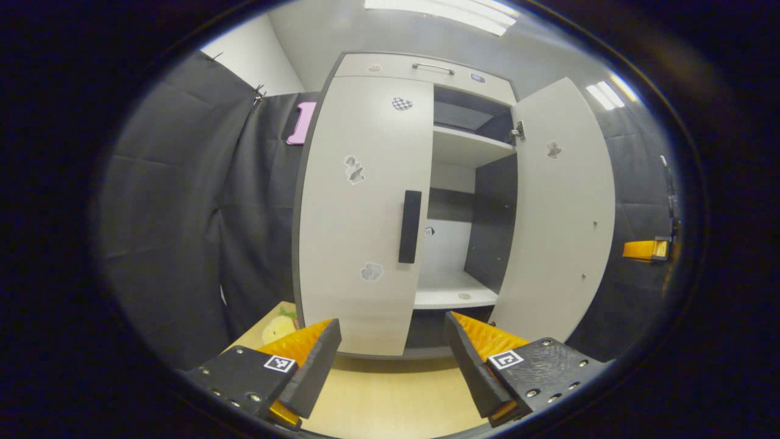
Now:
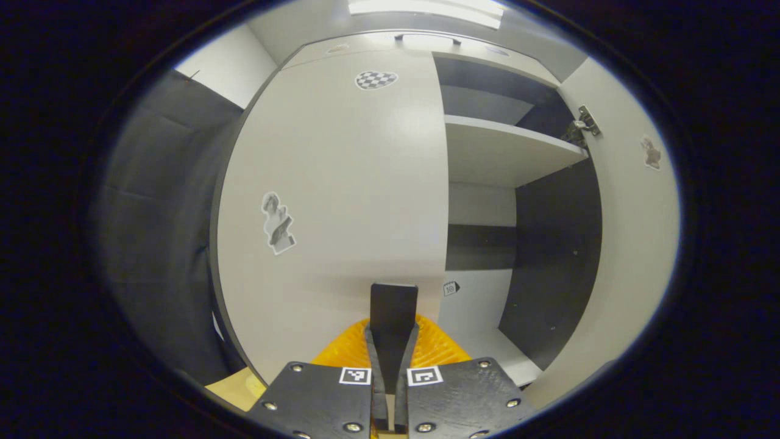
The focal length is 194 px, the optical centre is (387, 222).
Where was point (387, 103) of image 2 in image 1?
[408, 121]
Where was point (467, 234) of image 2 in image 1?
[440, 195]
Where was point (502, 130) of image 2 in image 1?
[467, 136]
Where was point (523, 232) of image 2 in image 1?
[478, 197]
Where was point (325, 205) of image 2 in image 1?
[380, 165]
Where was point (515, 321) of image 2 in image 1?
[475, 259]
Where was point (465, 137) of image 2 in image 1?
[445, 139]
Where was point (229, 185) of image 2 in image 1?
[317, 150]
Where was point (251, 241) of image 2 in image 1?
[336, 180]
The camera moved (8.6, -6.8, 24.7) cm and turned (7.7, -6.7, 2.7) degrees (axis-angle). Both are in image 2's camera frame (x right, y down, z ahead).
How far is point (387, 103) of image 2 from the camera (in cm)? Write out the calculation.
In image 1: (408, 121)
Lens distortion: too large to triangulate
Depth by eye ~ 17.9 cm
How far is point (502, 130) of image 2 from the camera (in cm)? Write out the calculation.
In image 1: (467, 136)
Lens distortion: too large to triangulate
Depth by eye ~ 18.1 cm
